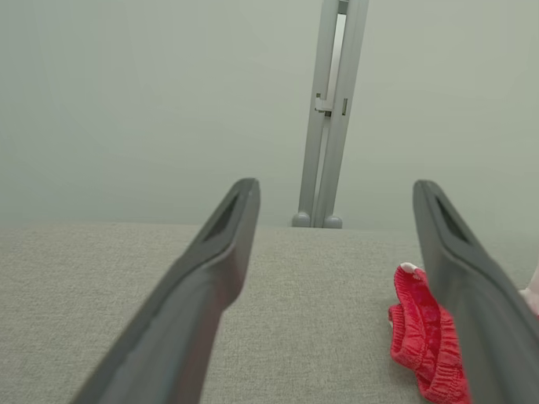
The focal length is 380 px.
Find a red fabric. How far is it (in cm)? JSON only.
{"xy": [423, 343], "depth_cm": 28.3}
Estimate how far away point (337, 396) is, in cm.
27.3
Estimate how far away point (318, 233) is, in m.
0.52
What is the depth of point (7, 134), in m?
0.68
